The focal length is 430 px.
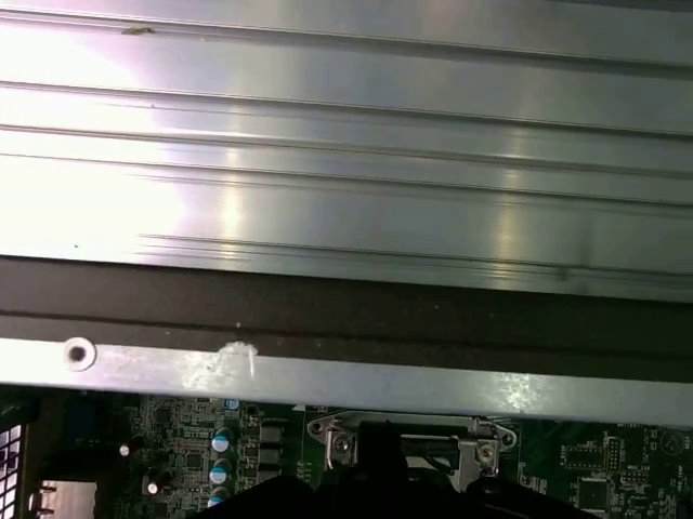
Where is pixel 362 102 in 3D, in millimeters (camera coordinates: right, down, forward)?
(10, -91, 236)

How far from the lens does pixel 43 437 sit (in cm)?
17.9

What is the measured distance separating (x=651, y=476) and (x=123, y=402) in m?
0.264

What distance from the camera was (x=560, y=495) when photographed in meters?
0.212

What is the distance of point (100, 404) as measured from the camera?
0.203 meters

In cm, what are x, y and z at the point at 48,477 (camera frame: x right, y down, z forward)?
(-12.4, 8.9, 17.7)

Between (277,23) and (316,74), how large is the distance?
1.35 inches

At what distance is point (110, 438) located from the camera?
20.4 centimetres

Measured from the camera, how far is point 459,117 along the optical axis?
0.233 m

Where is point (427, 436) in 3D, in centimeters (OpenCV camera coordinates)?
(4.0, 8.2, 20.6)

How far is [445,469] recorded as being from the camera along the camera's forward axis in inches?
8.00

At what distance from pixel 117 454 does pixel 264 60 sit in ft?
0.700

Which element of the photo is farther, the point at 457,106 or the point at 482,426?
the point at 457,106

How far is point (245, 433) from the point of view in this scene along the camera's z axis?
0.680ft

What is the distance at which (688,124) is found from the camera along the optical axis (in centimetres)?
23.2

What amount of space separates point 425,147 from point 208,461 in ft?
0.638

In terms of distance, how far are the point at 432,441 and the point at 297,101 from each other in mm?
190

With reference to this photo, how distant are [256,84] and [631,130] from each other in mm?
205

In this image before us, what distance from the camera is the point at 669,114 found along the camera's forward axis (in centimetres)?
23.2

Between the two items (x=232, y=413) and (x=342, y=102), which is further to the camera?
(x=342, y=102)

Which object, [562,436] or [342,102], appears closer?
[562,436]
